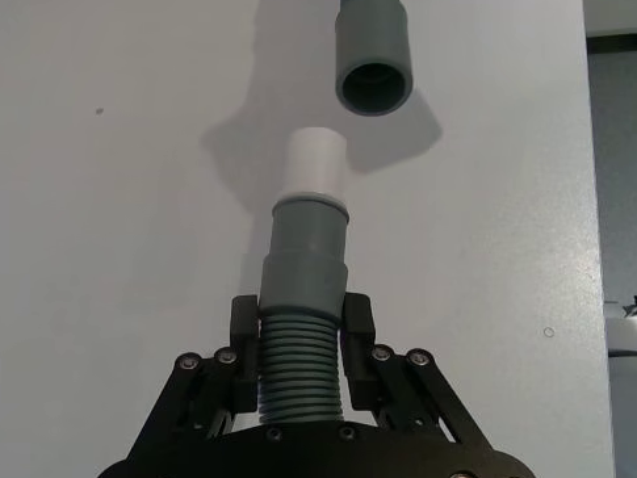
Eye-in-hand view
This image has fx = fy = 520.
Work out how far the spot at (126, 372) is from the camera's viewpoint. Answer in centimetres. Its depth is about 26.1 cm.
Depth reading at the spot at (13, 457) (centimetres)? About 24.2 cm from the camera.
Report the depth value at the spot at (200, 124). Answer in centimetres. 33.3 cm, roughly.
Now find how far the spot at (126, 372) is from the spot at (17, 167). Answer in centimetres. About 16.4 cm apart.
If you stretched a string from the spot at (557, 151) straight to the spot at (200, 124), how long would it be (centimetres)? roughly 21.6 cm
